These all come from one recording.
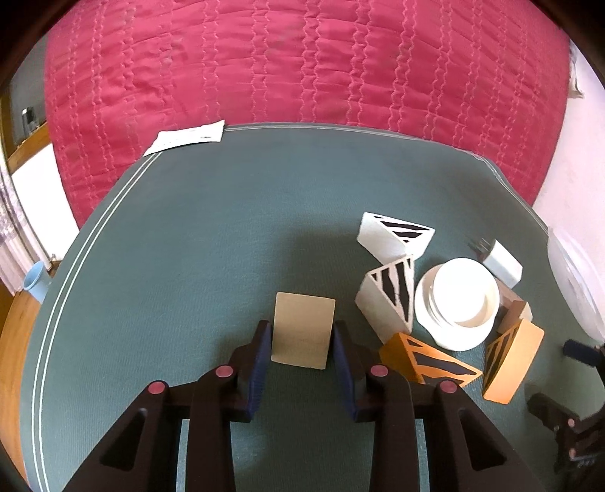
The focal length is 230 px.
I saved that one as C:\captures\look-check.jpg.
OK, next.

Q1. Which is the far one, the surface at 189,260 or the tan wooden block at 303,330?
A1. The surface at 189,260.

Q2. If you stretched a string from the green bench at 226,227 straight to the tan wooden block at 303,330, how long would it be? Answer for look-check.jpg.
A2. 0.123 m.

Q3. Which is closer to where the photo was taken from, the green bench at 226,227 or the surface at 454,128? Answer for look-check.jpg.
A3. The green bench at 226,227.

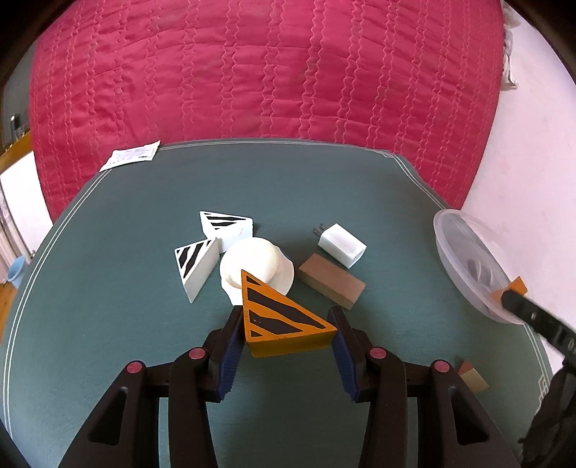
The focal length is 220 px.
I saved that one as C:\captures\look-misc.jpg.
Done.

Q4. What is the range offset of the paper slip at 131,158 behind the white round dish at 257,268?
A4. 0.206 m.

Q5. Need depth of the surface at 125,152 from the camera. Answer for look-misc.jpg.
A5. 0.400 m.

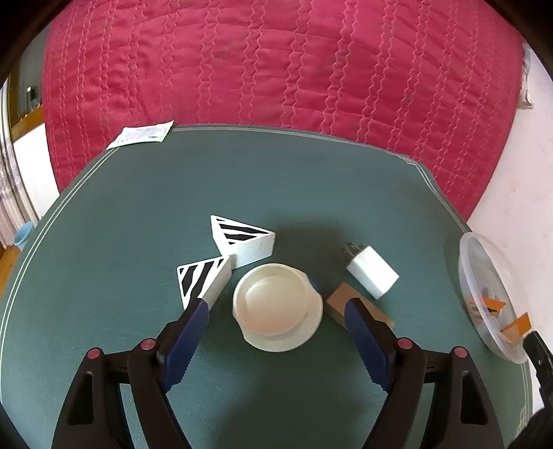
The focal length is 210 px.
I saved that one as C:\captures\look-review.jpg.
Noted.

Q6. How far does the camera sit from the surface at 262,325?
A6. 0.125 m.

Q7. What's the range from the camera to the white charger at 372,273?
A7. 0.172 m.

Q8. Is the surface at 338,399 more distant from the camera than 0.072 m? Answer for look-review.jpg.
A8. Yes.

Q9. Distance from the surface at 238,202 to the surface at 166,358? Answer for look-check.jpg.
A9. 0.157 m.

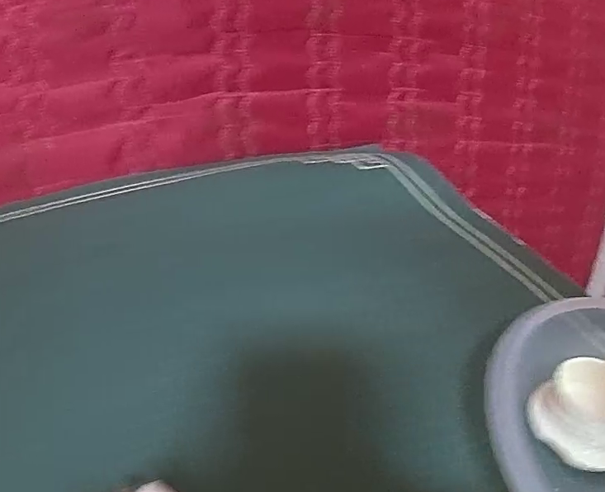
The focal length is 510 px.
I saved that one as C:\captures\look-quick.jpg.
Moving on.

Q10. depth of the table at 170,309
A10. 0.295 m.

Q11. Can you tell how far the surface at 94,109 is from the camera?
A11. 0.460 m.

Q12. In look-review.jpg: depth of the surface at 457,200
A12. 0.596 m.

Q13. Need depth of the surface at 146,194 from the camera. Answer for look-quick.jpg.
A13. 0.448 m.

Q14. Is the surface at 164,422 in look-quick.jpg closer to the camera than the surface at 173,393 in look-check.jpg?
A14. No.

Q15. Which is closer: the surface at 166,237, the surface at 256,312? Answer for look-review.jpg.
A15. The surface at 256,312.

